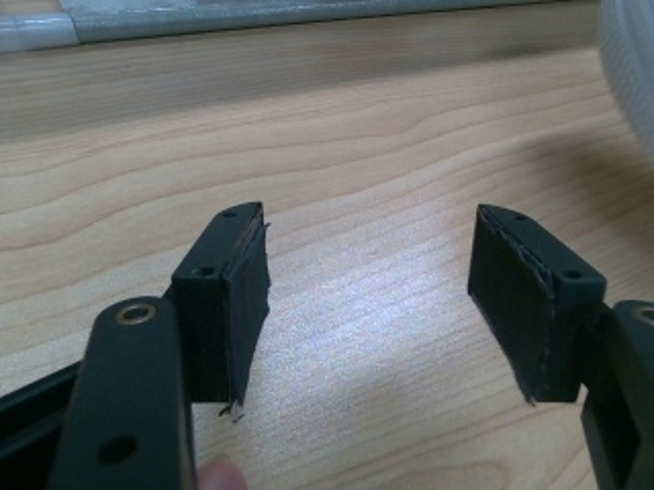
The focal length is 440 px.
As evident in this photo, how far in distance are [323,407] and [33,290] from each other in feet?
0.282

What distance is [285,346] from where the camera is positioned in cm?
12.9

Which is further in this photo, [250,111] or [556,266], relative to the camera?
[250,111]

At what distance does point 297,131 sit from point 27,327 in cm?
11.0

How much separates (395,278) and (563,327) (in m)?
0.074

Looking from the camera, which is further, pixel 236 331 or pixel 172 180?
pixel 172 180

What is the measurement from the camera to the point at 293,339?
0.130 m

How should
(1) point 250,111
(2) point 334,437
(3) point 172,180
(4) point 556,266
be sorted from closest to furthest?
(4) point 556,266
(2) point 334,437
(3) point 172,180
(1) point 250,111

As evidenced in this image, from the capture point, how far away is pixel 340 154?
0.563 ft

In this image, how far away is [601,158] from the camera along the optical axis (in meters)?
0.204

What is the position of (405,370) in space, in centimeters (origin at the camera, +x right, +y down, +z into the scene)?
(2.4, 3.7, 13.1)

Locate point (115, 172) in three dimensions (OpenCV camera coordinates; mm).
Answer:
(-70, -24, 148)

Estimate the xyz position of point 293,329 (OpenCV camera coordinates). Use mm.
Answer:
(-10, 25, 132)

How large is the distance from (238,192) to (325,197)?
0.031 m

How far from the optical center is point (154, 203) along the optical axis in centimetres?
14.5

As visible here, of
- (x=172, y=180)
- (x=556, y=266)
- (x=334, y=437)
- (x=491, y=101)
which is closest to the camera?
(x=556, y=266)

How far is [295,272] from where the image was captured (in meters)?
0.141

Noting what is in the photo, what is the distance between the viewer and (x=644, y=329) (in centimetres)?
6.6

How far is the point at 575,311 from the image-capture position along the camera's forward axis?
0.075m

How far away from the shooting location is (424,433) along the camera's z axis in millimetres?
123

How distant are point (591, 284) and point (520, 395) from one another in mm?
74

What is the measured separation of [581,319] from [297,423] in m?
0.076
